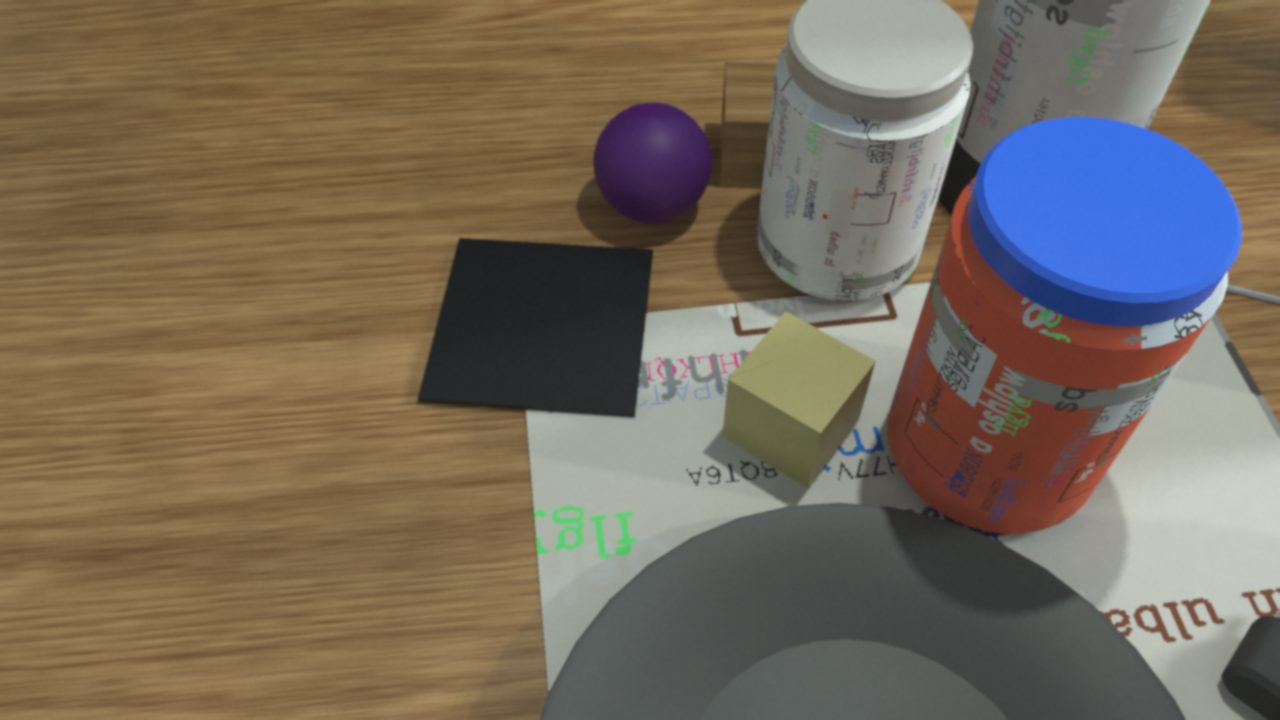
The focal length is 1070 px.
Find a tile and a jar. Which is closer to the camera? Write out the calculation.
Tile: pixel (541, 328), depth ≈ 48.2 cm
Jar: pixel (860, 141), depth ≈ 41.1 cm
Depths: 41.1 < 48.2
Closer to the camera: jar
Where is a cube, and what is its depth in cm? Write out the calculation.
Pixel: (796, 398)
Edges: (758, 457), (831, 336)
Span in pixels = √((831 − 758)² + (457 − 336)²) = 141 px
True span ≈ 5.8 cm
Distance = focal length × true span ÷ span in pixels = 1070 × 5.8 ÷ 141 = 44.0 cm
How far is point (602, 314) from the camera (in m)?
0.486
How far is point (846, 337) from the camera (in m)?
0.481
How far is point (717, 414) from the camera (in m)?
0.458
